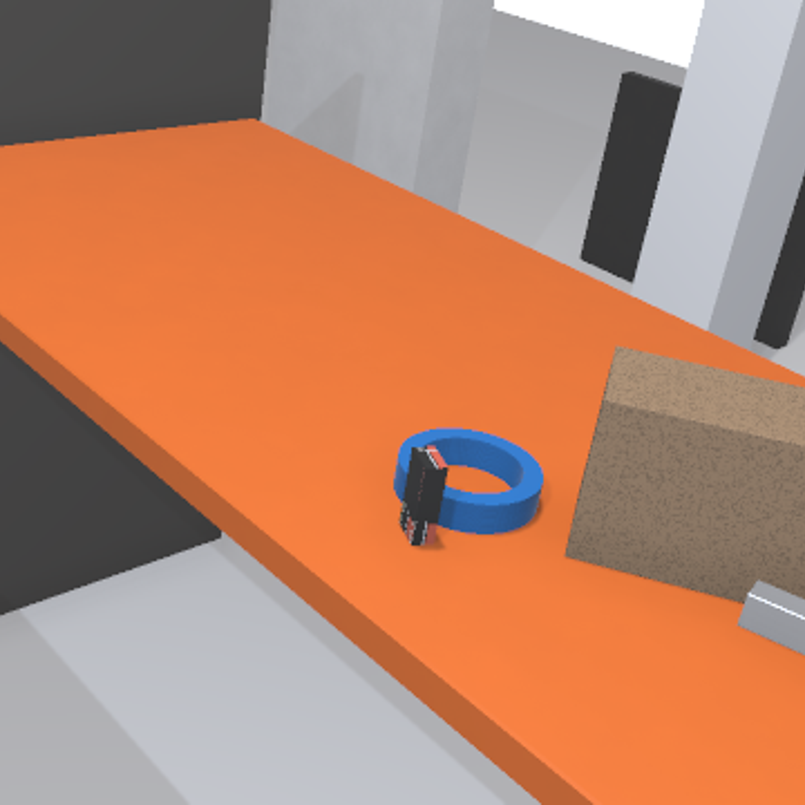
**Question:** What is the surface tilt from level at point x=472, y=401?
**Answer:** Roughly 0°.

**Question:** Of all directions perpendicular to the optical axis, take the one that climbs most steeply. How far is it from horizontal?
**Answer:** Roughly 63°.

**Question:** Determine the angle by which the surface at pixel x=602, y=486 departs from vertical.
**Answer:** Roughly 0°.

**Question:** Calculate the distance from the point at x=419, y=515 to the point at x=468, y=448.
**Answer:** Roughly 121 mm.

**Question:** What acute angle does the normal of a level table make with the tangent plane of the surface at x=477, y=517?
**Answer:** Roughly 0°.

